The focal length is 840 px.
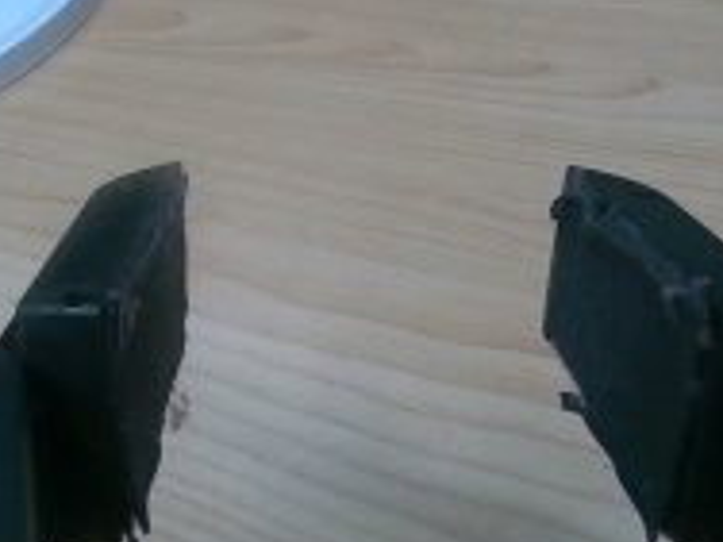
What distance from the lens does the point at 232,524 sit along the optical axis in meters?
0.182

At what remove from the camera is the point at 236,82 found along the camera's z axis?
278mm

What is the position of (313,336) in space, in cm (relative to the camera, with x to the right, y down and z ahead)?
(-1.2, 1.6, 21.2)

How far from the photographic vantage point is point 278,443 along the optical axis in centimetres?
19.3

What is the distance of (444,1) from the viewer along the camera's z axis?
30.4 centimetres

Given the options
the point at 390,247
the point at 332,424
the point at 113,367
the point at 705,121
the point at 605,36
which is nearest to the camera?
the point at 113,367

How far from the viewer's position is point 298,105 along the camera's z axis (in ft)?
0.882

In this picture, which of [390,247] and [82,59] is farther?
[82,59]

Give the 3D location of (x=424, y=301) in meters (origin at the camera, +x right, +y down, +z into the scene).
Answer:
(0.016, 0.007, 0.217)

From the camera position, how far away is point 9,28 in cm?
28.5

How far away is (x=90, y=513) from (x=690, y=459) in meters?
0.054

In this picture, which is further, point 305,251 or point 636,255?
point 305,251

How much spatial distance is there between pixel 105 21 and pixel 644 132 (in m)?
0.196

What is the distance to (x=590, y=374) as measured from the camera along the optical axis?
9.6cm

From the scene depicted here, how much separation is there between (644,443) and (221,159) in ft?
0.625

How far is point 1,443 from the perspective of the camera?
6.1 centimetres

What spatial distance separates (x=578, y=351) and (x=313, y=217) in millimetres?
146

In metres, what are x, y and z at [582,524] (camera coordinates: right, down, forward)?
(0.045, 0.051, 0.181)

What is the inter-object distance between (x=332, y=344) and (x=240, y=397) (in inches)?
1.04

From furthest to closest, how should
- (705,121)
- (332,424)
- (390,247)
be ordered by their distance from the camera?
(705,121) → (390,247) → (332,424)

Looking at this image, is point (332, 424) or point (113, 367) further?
point (332, 424)

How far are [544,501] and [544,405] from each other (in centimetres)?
2.3

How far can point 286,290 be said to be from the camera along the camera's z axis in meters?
0.221
